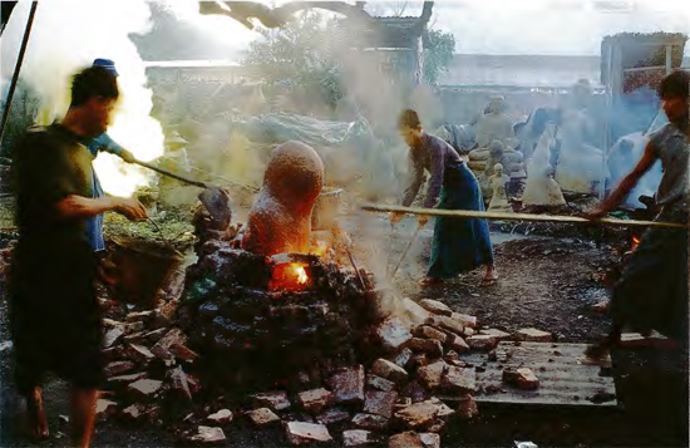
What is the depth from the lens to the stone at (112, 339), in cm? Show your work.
Opposite edges: (103, 346), (122, 329)
True size parallel to the image plane: about 18.8 cm
Size in pixels = sqrt((122 - 103)^2 + (346 - 329)^2) = 25 px
Focal length: about 580 px
Depth = focal length * true size / size in pixels = 580 * 18.8 / 25 = 436.2 cm
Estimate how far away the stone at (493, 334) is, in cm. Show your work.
Opposite edges: (480, 329), (508, 338)
True size parallel to the image plane: about 22.4 cm
Size in pixels = sqrt((508 - 480)^2 + (338 - 329)^2) = 29 px
Depth = focal length * true size / size in pixels = 580 * 22.4 / 29 = 448.0 cm
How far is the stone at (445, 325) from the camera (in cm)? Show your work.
Opposite edges: (429, 317), (465, 329)
True size parallel to the image plane: about 29.5 cm
Size in pixels = sqrt((465 - 429)^2 + (329 - 317)^2) = 38 px
Depth = focal length * true size / size in pixels = 580 * 29.5 / 38 = 450.3 cm
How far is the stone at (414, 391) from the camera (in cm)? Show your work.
Opposite edges: (407, 383), (424, 400)
True size parallel to the image plane: about 16.8 cm
Size in pixels = sqrt((424 - 407)^2 + (400 - 383)^2) = 24 px
Depth = focal length * true size / size in pixels = 580 * 16.8 / 24 = 406.0 cm
